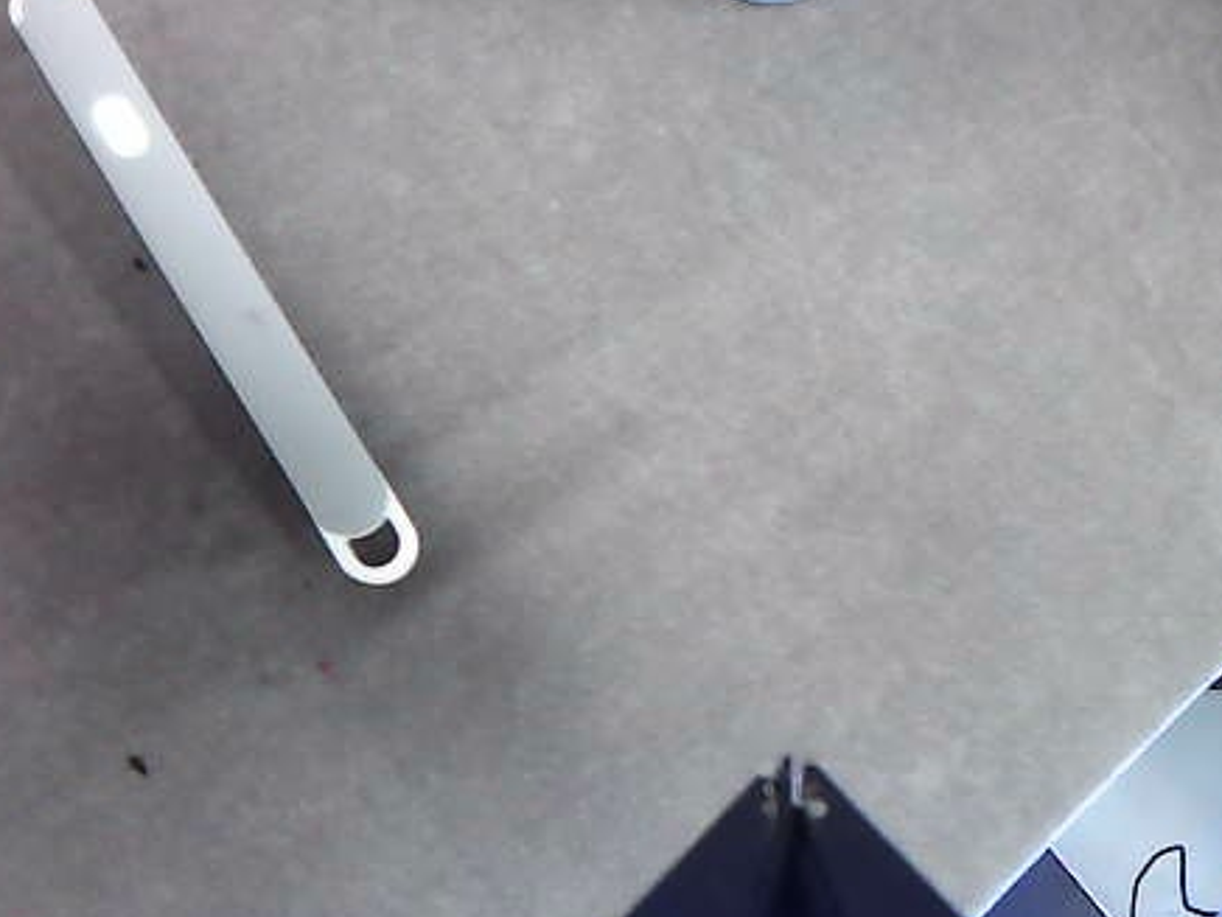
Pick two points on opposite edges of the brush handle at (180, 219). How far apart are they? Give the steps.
Physical span: about 1.9 cm
Opposite edges: (142, 243), (213, 199)
Span in the image = sqrt((213 - 142)^2 + (243 - 199)^2) = 84 px
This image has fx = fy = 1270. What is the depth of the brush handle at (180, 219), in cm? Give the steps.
Depth = focal length * physical span / span in the image = 1270 * 1.9 / 84 = 28.7 cm
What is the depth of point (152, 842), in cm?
27.6
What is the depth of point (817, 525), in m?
0.337
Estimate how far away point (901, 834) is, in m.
0.319
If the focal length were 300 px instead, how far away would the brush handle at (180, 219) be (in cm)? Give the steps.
Depth = focal length * physical span / span in the image = 300 * 1.9 / 84 = 6.8 cm
